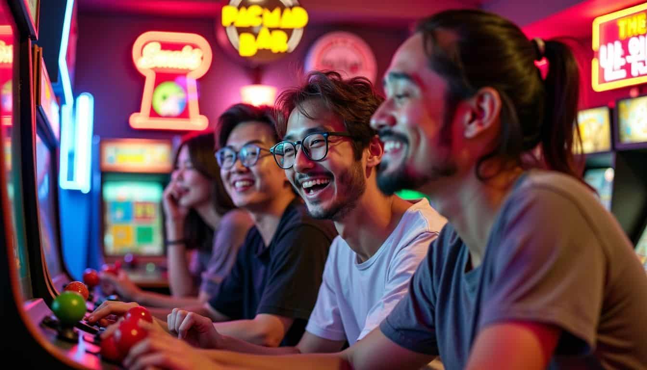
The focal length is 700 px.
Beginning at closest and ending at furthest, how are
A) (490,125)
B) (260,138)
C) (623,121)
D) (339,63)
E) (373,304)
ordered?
(490,125), (373,304), (260,138), (623,121), (339,63)

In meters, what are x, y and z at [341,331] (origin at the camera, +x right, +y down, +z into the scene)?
(0.06, 0.49, 2.35)

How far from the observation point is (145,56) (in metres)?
7.18

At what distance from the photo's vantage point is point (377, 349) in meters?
1.62

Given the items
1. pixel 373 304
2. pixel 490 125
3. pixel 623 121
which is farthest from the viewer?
pixel 623 121

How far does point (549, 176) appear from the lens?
3.77ft

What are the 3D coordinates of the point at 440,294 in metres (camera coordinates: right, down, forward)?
(0.24, 0.23, 1.46)

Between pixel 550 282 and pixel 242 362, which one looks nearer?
pixel 550 282

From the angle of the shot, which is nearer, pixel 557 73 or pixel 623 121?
pixel 557 73

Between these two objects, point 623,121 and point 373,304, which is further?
point 623,121

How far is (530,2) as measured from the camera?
22.0 ft

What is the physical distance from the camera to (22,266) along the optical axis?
177cm

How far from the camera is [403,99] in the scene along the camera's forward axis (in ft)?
4.33

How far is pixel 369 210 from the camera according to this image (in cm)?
217

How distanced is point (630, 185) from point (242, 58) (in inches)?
160

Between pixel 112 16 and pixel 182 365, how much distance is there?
6.94 meters

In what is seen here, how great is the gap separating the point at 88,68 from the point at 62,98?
3.66 m

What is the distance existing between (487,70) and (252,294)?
2.04m

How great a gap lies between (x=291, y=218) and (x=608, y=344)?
167 cm

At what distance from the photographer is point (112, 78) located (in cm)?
738

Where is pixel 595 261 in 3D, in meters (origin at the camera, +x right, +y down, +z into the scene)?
(0.42, 0.12, 1.09)

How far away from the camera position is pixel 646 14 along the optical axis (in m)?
5.16

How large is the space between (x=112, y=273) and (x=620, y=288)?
11.3 feet
